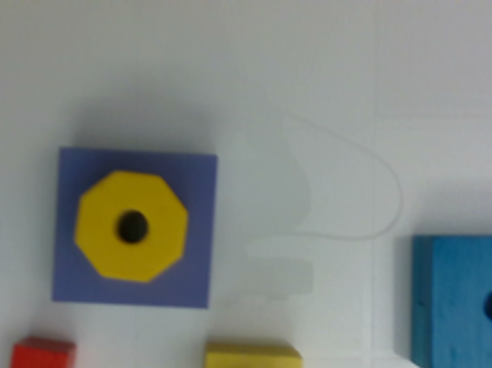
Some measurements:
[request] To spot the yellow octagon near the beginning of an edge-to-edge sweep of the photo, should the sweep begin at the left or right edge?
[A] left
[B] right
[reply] [A]
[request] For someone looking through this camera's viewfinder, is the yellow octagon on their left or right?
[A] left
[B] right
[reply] [A]
